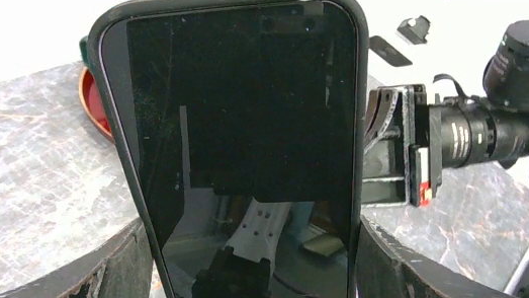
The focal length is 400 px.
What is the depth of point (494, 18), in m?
0.68
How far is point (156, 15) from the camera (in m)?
0.10
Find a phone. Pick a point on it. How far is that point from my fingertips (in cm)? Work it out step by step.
Where the fingertips would meet: at (258, 227), depth ≈ 14.9 cm
Phone: at (231, 87), depth ≈ 11.1 cm
Ahead = object depth - fingertip depth = 11.1 - 14.9 = -3.8 cm
Right of the fingertips ≈ -0.7 cm
Down from the fingertips ≈ -4.4 cm
Total distance = √(ahead² + right² + down²) = √((-3.8)² + (-0.7)² + (-4.4)²) = 5.9 cm
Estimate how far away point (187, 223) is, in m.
0.14
